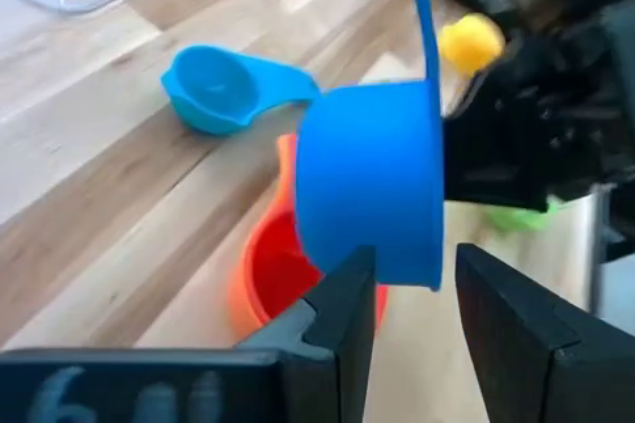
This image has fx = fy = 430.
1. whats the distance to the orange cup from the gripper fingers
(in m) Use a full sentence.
The orange cup sits 0.15 m from the gripper's fingertips.
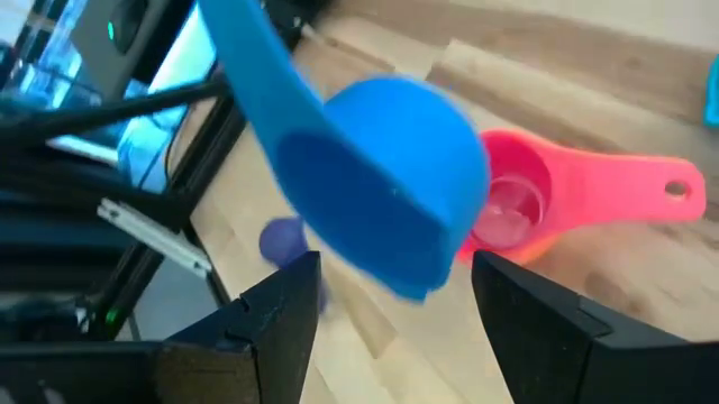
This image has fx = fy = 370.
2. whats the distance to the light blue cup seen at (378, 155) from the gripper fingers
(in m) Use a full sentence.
The light blue cup seen at (378, 155) sits 0.03 m from the gripper's fingertips.
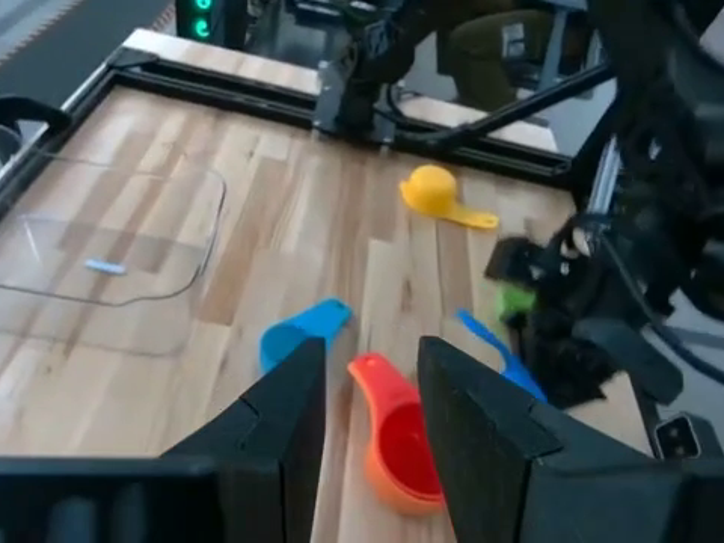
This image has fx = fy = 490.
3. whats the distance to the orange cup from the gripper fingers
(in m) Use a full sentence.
The orange cup sits 0.33 m from the gripper's fingertips.
